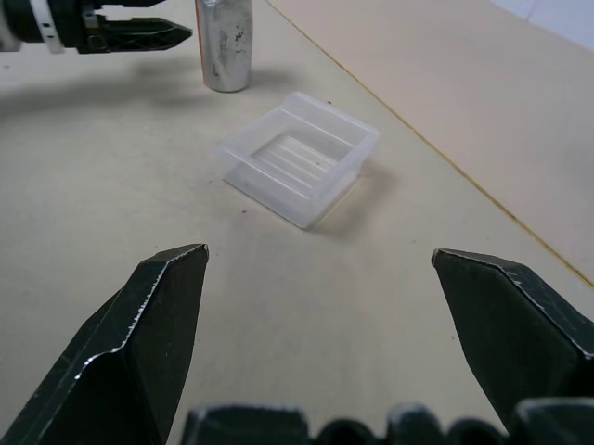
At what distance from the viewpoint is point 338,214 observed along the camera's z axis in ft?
0.966

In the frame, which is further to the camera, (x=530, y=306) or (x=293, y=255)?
(x=293, y=255)

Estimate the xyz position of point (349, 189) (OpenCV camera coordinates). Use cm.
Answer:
(4.9, -2.8, 31.2)

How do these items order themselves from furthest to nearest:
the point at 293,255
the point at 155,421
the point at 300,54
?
the point at 300,54 → the point at 293,255 → the point at 155,421

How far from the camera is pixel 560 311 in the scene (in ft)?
0.209

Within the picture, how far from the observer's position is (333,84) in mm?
418

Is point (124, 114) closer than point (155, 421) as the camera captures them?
No

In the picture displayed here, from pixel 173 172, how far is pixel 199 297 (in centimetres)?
23.9

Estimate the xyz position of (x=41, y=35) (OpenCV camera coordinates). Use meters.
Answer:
(-0.222, -0.166, 0.320)

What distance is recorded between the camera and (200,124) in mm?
356

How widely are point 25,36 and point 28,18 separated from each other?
0.019 meters

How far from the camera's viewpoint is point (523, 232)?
29.8cm

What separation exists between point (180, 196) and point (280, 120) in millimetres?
128

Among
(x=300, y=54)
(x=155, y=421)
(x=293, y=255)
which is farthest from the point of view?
(x=300, y=54)

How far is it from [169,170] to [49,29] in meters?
0.163

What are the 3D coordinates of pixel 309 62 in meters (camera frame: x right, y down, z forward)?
(0.022, -0.197, 0.448)

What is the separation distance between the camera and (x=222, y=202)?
0.969 ft

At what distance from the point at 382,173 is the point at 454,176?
0.225ft

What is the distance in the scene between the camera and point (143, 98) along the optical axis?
14.72 inches

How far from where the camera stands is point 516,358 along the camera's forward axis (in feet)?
0.228

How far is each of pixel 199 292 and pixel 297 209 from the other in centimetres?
20.5

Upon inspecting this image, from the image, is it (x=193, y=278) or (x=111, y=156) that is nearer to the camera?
(x=193, y=278)

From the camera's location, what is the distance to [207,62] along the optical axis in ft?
1.204
